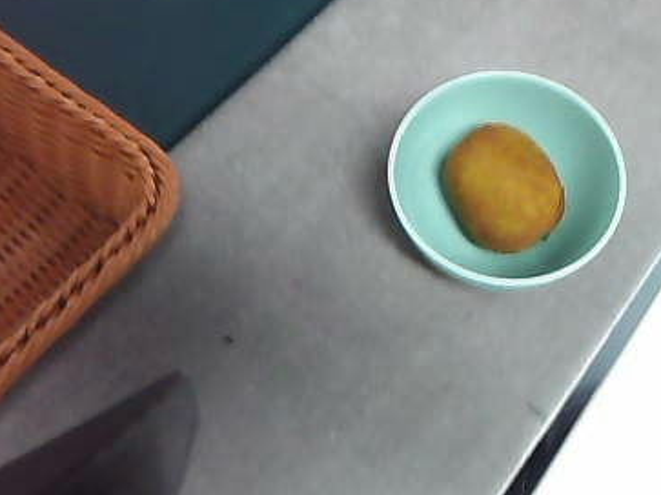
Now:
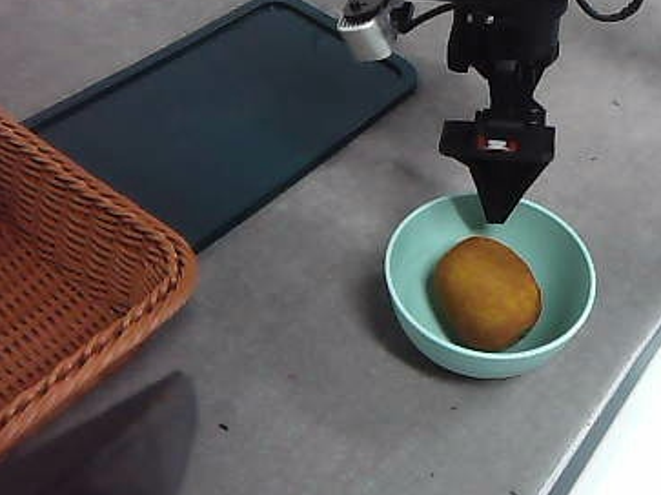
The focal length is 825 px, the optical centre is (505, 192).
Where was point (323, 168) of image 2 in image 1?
[318, 22]
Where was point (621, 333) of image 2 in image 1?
[653, 223]
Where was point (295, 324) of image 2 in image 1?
[297, 221]
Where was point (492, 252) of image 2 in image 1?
[510, 145]
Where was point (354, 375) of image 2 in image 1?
[362, 279]
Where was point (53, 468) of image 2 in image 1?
on the gripper
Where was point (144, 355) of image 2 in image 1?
[139, 262]
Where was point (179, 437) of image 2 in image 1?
on the gripper
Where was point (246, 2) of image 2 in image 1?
out of view
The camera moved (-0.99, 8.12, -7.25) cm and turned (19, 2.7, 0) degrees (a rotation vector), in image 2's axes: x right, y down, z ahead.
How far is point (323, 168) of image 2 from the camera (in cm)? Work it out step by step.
Same point in image 1: (318, 22)
Lens distortion: small
Corrected for the turn = (318, 22) rotated by (-19, -2.7, 0) degrees = (279, 298)
Disparity in y = 298 - 168 = 130 px
Pixels from centre = 298 - 192 = 106 px
Depth = (focal length * move down - pixels from centre * move ahead) / disparity = (825 * 8.12 - 106 * (-7.25)) / 130 = (6699 - (-768.5)) / 130 = 7467.5 / 130 = 57.4 cm
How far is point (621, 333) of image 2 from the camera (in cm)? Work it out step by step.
Same point in image 1: (653, 223)
Lens distortion: small
Corrected for the turn = (653, 223) rotated by (-19, -2.7, 0) degrees = (622, 510)
Disparity in y = 510 - 333 = 177 px
Pixels from centre = 510 - 192 = 318 px
Depth = (focal length * move down - pixels from centre * move ahead) / disparity = (825 * 8.12 - 318 * (-7.25)) / 177 = (6699 - (-2305.5)) / 177 = 9004.5 / 177 = 50.9 cm
